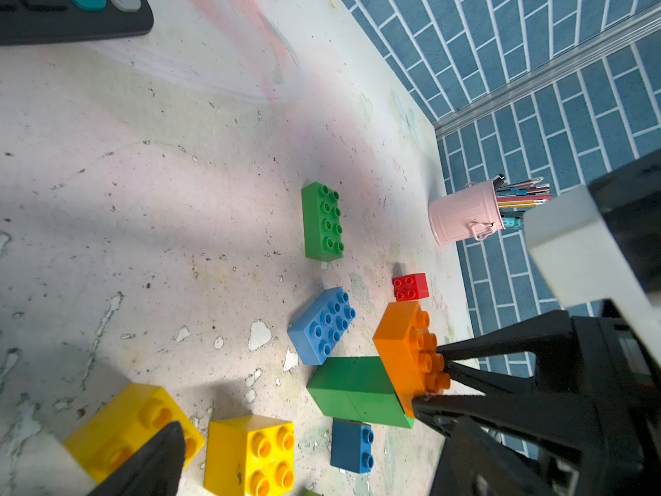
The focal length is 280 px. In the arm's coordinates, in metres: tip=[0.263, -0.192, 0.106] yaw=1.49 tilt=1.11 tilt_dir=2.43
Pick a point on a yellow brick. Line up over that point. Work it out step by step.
Yellow brick: pixel (251, 443)
Spot straight below the gripper: (186, 404)
Gap right in the picture ~ 0.016 m
Gap up in the picture ~ -0.015 m
Picture right, in the arm's axes = (cos(yaw), sin(yaw)) = (cos(1.49), sin(1.49)) = (0.081, 0.997)
Picture up, in the arm's axes = (-sin(yaw), cos(yaw)) = (-0.997, 0.081)
Move = gap right * picture right + gap up * picture up = 0.016 * (0.081, 0.997) + (-0.015) * (-0.997, 0.081) = (0.016, 0.015) m
Target = tip + move = (0.263, -0.192) + (0.016, 0.015) = (0.279, -0.177) m
Length of the move = sqrt(0.016**2 + 0.015**2) = 0.022 m
Lined up already (within 0.02 m)? 0.022 >= 0.02, so no
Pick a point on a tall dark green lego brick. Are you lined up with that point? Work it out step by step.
Tall dark green lego brick: pixel (320, 199)
Spot straight below the gripper: (186, 404)
Gap right in the picture ~ 0.088 m
Gap up in the picture ~ 0.155 m
Picture right, in the arm's axes = (cos(yaw), sin(yaw)) = (cos(1.49), sin(1.49)) = (0.081, 0.997)
Picture up, in the arm's axes = (-sin(yaw), cos(yaw)) = (-0.997, 0.081)
Move = gap right * picture right + gap up * picture up = 0.088 * (0.081, 0.997) + 0.155 * (-0.997, 0.081) = (-0.147, 0.100) m
Target = tip + move = (0.263, -0.192) + (-0.147, 0.100) = (0.116, -0.092) m
Length of the move = sqrt((-0.147)**2 + 0.100**2) = 0.178 m
Lined up (within 0.02 m)? 0.178 >= 0.02, so no
